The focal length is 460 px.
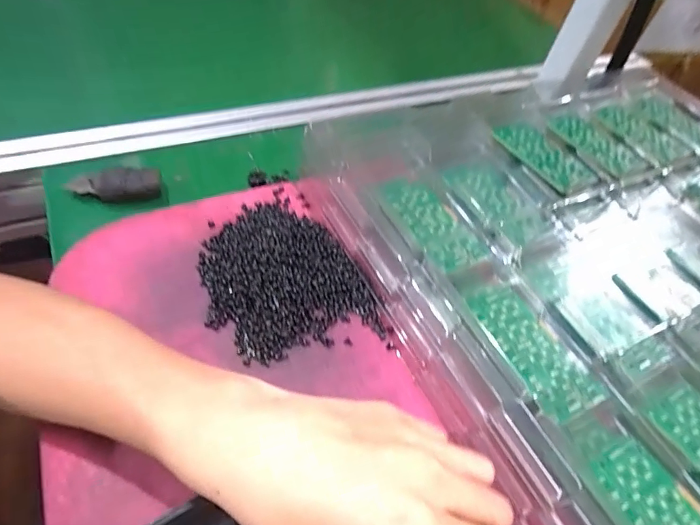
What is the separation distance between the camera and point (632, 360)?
1.010ft

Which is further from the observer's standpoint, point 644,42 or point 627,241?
point 644,42

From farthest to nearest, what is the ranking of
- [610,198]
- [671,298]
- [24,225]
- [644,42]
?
[644,42]
[24,225]
[610,198]
[671,298]

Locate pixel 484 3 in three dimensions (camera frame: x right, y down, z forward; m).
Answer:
(0.269, -0.518, 0.921)

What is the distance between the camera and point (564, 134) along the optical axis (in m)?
0.448

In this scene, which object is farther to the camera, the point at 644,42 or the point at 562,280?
the point at 644,42

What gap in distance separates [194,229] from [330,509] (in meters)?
0.254

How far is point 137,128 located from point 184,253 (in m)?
0.175

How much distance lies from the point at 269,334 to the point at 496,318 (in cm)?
15.6

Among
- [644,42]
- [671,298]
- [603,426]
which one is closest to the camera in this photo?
[603,426]

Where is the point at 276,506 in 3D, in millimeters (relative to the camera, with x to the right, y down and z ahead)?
(-29, 95, 180)

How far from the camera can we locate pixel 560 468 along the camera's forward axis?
248mm

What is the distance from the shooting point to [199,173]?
1.367 feet

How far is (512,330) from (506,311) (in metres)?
0.016

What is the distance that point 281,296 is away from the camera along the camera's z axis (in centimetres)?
32.7

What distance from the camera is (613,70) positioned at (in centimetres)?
53.9

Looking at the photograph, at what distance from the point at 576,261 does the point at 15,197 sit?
482mm

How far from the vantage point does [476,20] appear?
3.110ft

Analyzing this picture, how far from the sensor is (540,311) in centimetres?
32.3

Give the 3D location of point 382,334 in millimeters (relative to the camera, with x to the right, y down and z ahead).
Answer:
(23, 52, 333)

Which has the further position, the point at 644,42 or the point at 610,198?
the point at 644,42

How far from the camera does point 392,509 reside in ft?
0.569

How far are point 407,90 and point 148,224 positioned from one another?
0.341m
